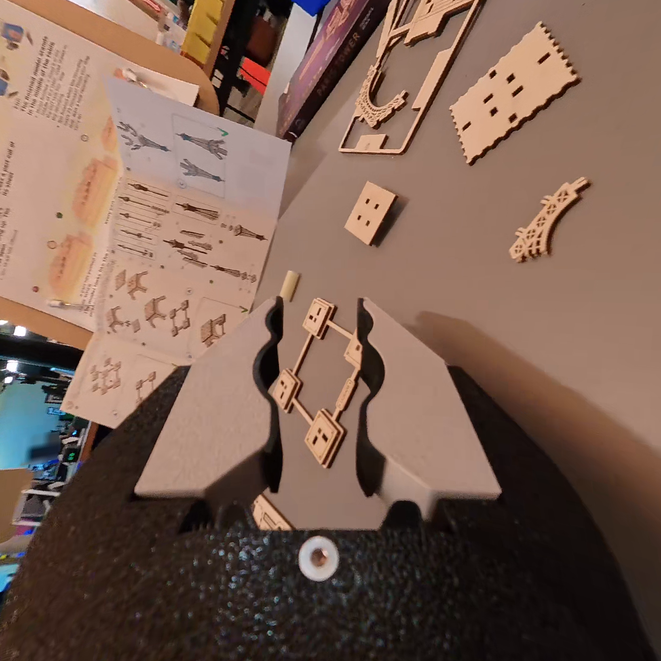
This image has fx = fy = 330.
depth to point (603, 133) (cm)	12
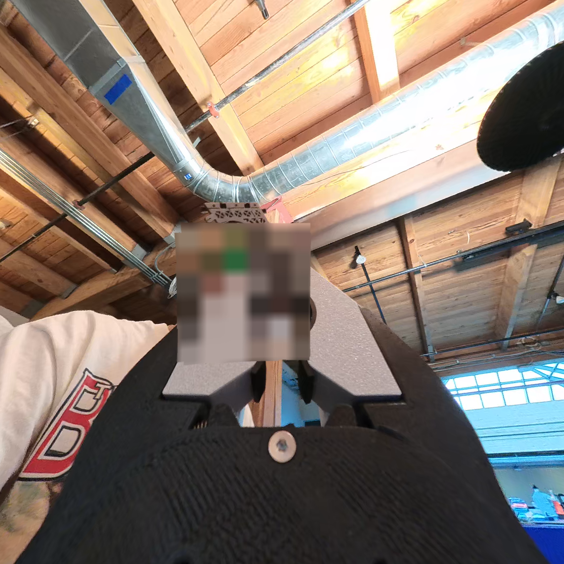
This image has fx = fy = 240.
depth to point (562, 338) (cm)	434
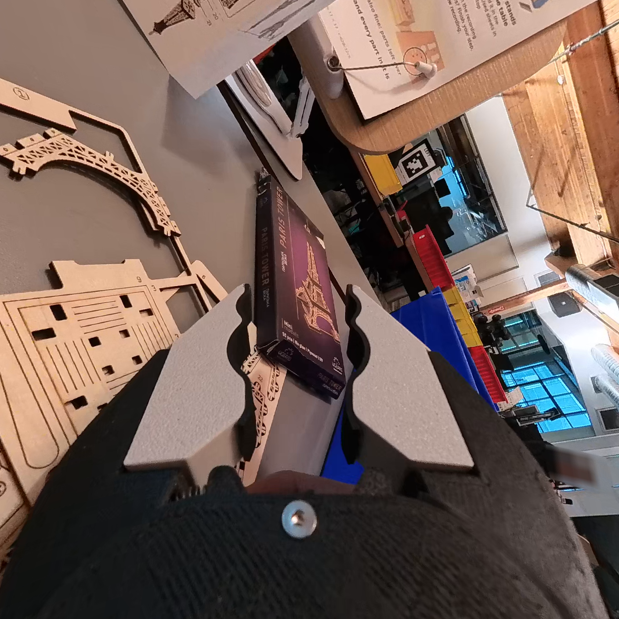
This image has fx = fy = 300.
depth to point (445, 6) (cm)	26
